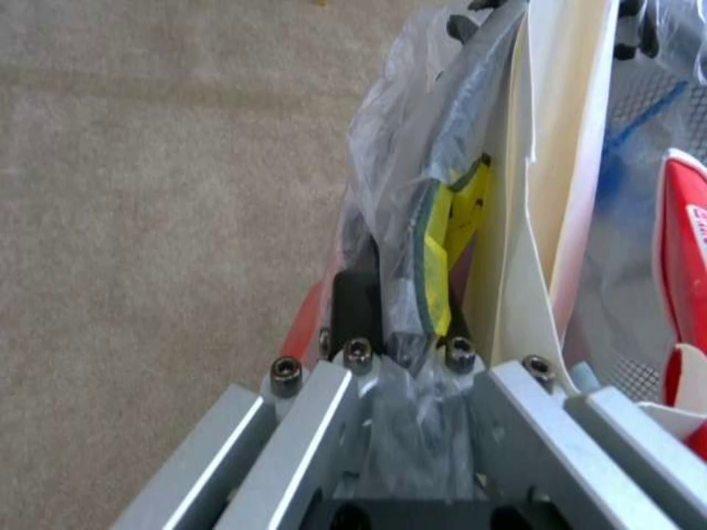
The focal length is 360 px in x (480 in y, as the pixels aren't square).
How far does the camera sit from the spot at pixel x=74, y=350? 39.7 cm.
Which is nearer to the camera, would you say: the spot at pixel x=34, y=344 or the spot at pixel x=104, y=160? The spot at pixel x=34, y=344.
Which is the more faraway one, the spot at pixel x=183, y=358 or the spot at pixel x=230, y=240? The spot at pixel x=230, y=240.
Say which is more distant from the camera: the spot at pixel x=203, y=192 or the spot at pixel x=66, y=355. The spot at pixel x=203, y=192.
